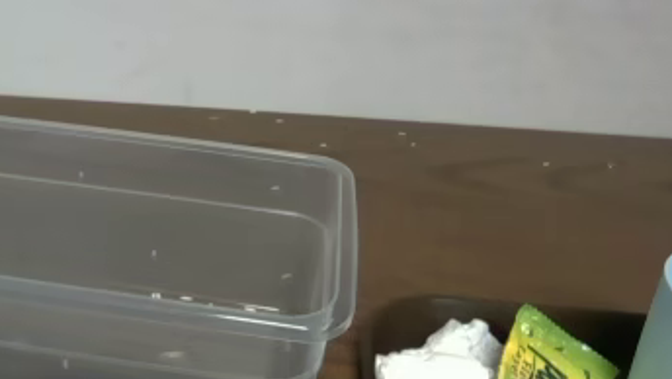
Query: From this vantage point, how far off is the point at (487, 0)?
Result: The camera is 0.591 m from the point at (487, 0).
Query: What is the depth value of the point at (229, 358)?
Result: Roughly 0.226 m.
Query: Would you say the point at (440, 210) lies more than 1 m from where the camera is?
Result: No.
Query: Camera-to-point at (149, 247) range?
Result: It's 0.347 m away.
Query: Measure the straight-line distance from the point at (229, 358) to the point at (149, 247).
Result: Just about 0.141 m.
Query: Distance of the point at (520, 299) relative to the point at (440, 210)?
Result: Close to 0.106 m.
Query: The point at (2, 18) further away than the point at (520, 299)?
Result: Yes.
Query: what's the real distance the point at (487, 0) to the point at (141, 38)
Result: Straight line: 0.311 m.
